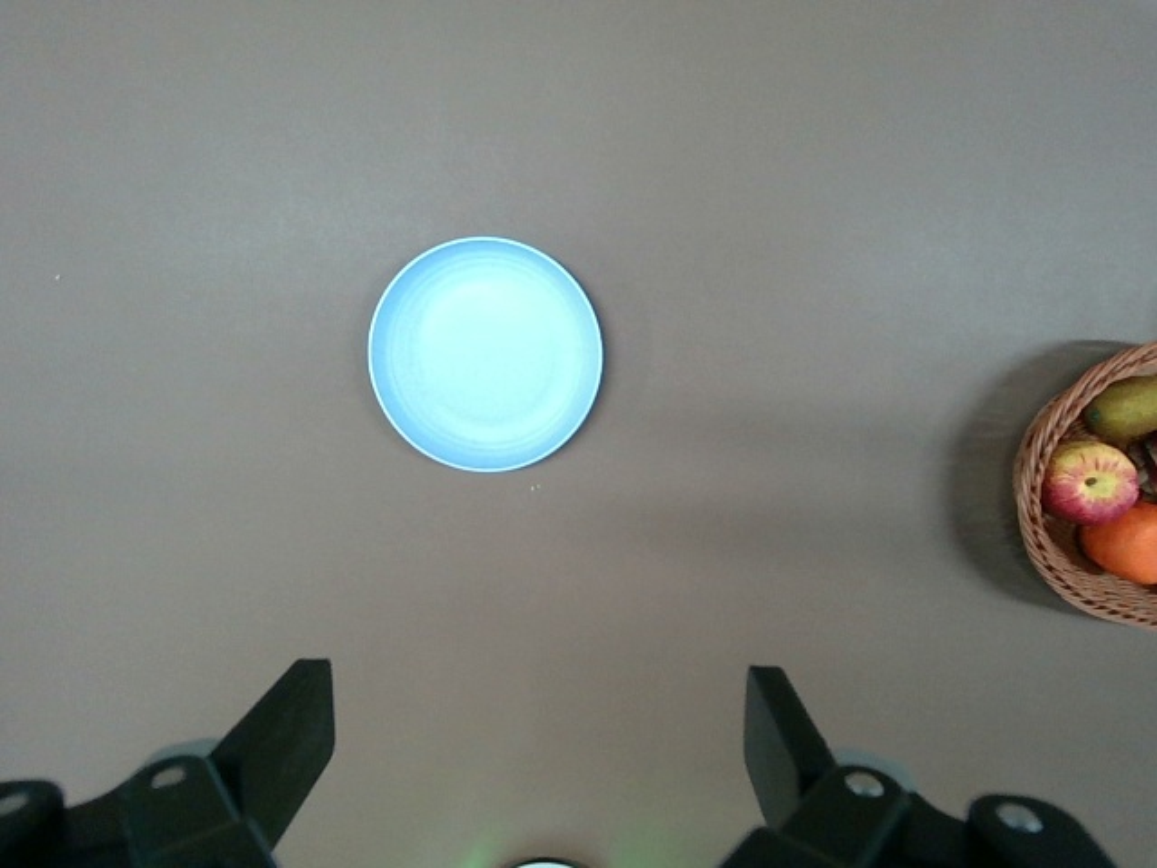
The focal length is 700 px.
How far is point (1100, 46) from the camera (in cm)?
57.3
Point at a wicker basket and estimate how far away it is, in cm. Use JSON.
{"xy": [1110, 597], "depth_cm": 60.2}
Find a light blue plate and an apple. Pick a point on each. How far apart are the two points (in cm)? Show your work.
Light blue plate: at (483, 330), depth ≈ 60.9 cm
Apple: at (1091, 478), depth ≈ 56.6 cm
Difference across the image ≈ 51.6 cm
Depth difference = 60.9 - 56.6 = 4.3 cm
Distance = sqrt(difference across the image^2 + depth difference^2) = sqrt(51.6^2 + 4.3^2) = 51.8 cm
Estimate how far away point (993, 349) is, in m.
0.62
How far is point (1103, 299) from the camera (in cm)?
60.9
